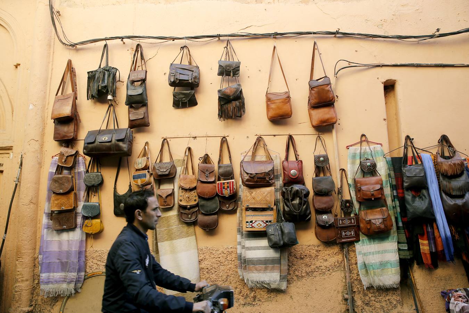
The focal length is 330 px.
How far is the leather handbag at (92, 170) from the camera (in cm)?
446.1
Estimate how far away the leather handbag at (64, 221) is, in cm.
433.2
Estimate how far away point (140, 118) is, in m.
4.535
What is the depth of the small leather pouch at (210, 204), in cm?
431.6
